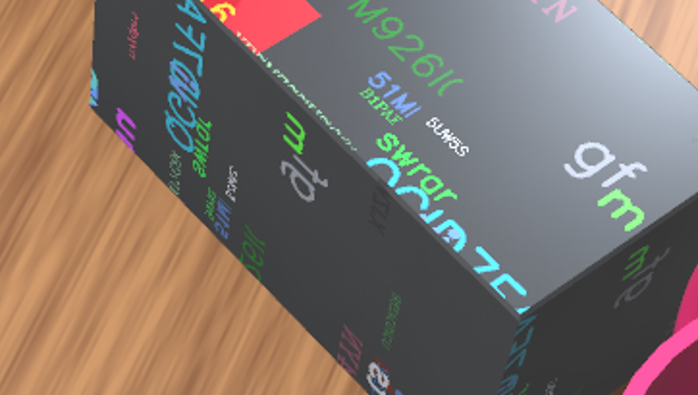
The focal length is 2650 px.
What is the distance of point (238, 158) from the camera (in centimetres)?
54.6

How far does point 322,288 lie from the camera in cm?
54.6

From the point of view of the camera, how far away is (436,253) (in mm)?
501

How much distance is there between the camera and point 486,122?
0.516m

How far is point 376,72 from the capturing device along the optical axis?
1.708 feet

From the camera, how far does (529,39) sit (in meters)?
0.530

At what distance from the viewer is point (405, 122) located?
514 mm

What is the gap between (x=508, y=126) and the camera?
516 millimetres
